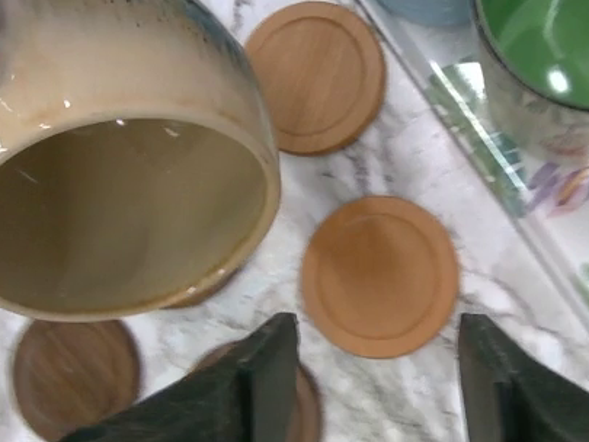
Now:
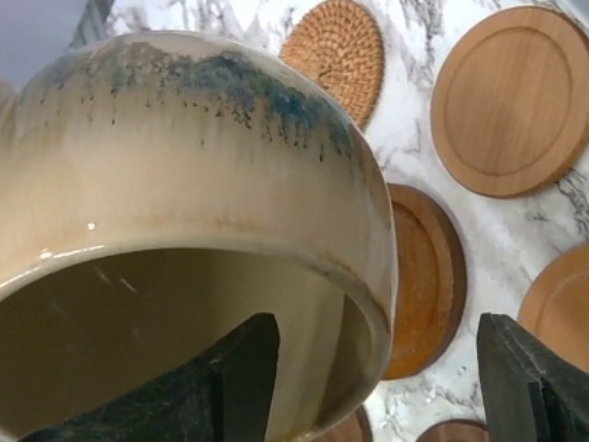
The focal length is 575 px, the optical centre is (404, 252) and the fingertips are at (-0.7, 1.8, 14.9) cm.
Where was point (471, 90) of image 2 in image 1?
[278, 60]
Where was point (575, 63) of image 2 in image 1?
[368, 58]
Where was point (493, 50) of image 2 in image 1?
[301, 31]
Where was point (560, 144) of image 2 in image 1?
[351, 119]
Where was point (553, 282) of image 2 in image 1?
[335, 226]
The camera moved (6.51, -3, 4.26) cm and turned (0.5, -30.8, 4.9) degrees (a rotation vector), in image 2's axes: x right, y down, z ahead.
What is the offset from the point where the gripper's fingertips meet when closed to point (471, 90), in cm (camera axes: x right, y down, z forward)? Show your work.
Match in image 1: (278, 60)
Lens distortion: small
Corrected for the turn = (278, 60) rotated by (-0.5, 30.8, -4.9) degrees = (579, 60)
Disparity in x = 579 - 471 = 108 px
Pixels from centre = 579 - 404 = 175 px
Depth = (focal length × move right - pixels from centre × move ahead) / disparity = (575 × 6.51 - 175 × 4.26) / 108 = (3743.25 - 745.5) / 108 = 2997.75 / 108 = 27.8 cm
Right of the camera = (x - centre x) × depth / focal length = (471 - 404) × 27.8 / 575 = 3.2 cm
Down from the camera = (y - centre y) × depth / focal length = (90 - 252) × 27.8 / 575 = -7.8 cm
Offset = (right, down, depth) - fingertips = (3.2, -7.8, 27.8) - (-0.7, 1.8, 14.9) = (3.9, -9.6, 12.9) cm
Is that point where the fingertips would close? no
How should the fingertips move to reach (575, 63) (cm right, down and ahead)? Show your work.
Match in image 1: (368, 58)
Lens distortion: small
Corrected for the turn = (368, 58) rotated by (-0.5, 30.8, -4.9) degrees = (679, 32)
Disparity in x = 679 - 575 = 104 px
Pixels from centre = 679 - 404 = 275 px
Depth = (focal length × move right - pixels from centre × move ahead) / disparity = (575 × 6.51 - 275 × 4.26) / 104 = (3743.25 - 1171.5) / 104 = 2571.75 / 104 = 24.7 cm
Right of the camera = (x - centre x) × depth / focal length = (575 - 404) × 24.7 / 575 = 7.3 cm
Down from the camera = (y - centre y) × depth / focal length = (63 - 252) × 24.7 / 575 = -8.1 cm
Offset = (right, down, depth) - fingertips = (7.3, -8.1, 24.7) - (-0.7, 1.8, 14.9) = (8.0, -9.9, 9.8) cm
Is that point where the fingertips would close? no
